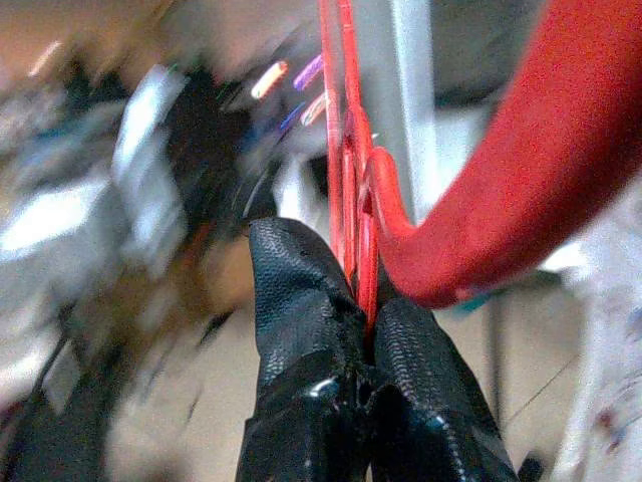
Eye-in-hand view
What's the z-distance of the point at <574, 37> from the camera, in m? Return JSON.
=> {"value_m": 0.060}
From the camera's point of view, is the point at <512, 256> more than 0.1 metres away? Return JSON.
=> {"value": false}
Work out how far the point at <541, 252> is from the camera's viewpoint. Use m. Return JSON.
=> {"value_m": 0.068}
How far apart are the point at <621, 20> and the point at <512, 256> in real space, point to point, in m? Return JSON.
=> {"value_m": 0.036}
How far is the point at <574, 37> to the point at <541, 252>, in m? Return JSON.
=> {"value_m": 0.033}
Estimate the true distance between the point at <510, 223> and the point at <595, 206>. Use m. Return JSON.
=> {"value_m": 0.014}
